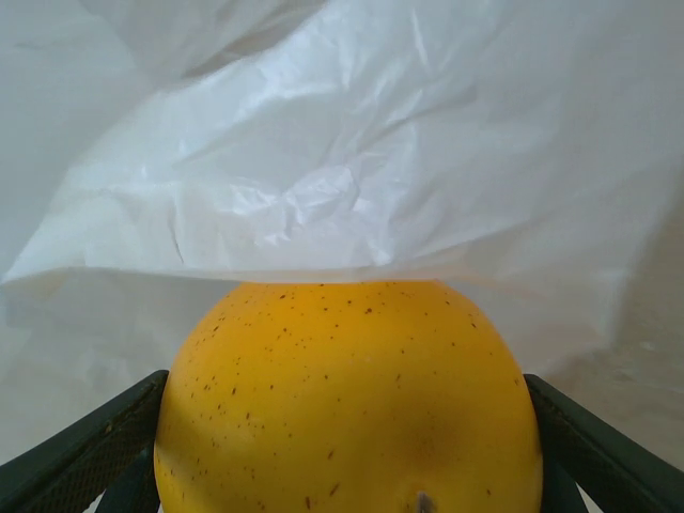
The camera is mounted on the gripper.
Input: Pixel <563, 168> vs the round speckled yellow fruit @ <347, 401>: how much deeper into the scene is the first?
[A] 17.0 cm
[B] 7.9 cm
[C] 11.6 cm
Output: C
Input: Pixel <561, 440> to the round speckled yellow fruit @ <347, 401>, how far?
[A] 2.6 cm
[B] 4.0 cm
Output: B
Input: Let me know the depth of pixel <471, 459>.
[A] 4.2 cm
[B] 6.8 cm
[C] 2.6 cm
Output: B
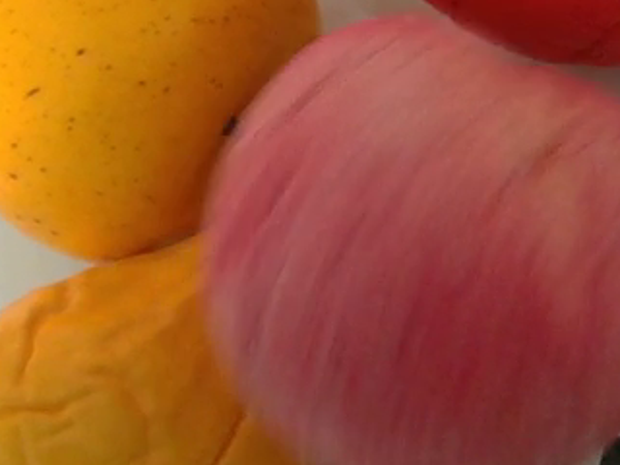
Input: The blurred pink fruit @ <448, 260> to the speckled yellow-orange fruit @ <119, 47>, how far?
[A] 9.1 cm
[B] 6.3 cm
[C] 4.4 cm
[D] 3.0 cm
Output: B
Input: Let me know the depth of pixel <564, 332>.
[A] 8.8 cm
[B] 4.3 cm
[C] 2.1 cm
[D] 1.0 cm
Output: A
